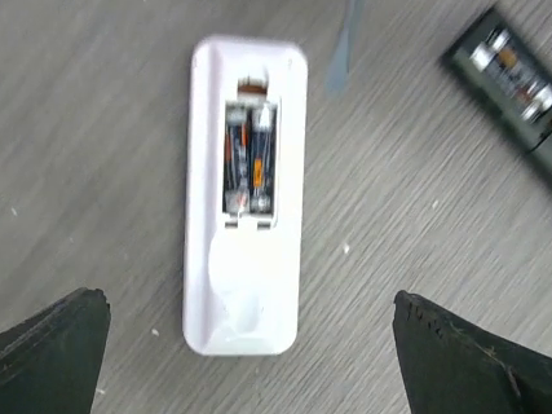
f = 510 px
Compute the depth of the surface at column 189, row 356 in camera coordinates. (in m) Looking through the camera, the surface at column 189, row 356 is about 0.224 m away.
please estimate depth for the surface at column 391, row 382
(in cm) The camera sees the surface at column 391, row 382 at a depth of 24.4 cm.
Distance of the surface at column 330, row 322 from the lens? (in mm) The distance between the lens and the surface at column 330, row 322 is 238 mm.
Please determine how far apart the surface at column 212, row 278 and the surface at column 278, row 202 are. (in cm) In the real scene, the surface at column 212, row 278 and the surface at column 278, row 202 are separated by 4.2 cm, point to point.
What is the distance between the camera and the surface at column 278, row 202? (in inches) Measured from the camera, the surface at column 278, row 202 is 8.5 in away.
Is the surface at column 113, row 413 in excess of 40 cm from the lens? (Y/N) N
